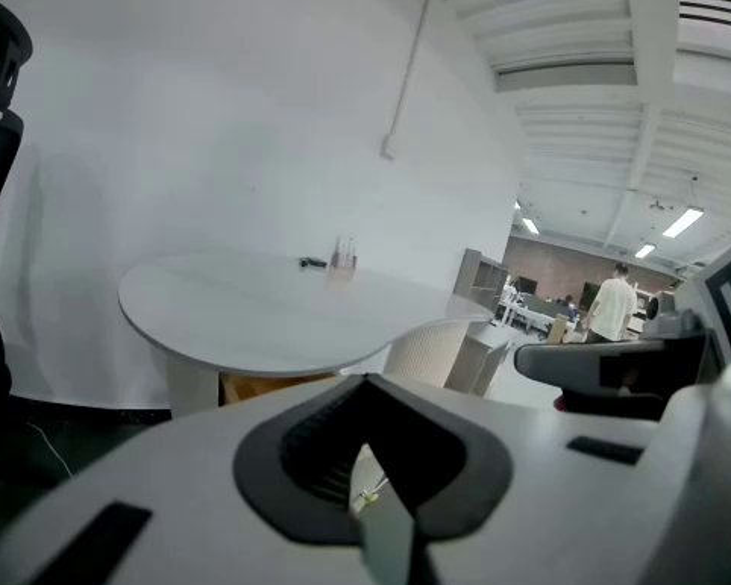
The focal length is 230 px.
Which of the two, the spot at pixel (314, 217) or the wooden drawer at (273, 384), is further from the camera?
The spot at pixel (314, 217)
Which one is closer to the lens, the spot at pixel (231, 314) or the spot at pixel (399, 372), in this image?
The spot at pixel (231, 314)
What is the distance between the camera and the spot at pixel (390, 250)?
Approx. 107.0 cm
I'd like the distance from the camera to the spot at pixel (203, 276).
Approx. 38.9 cm
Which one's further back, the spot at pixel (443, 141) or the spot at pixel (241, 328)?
The spot at pixel (443, 141)
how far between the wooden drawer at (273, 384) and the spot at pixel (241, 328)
Approx. 26.9 cm
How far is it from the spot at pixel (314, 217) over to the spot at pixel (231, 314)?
Approx. 57.0 cm
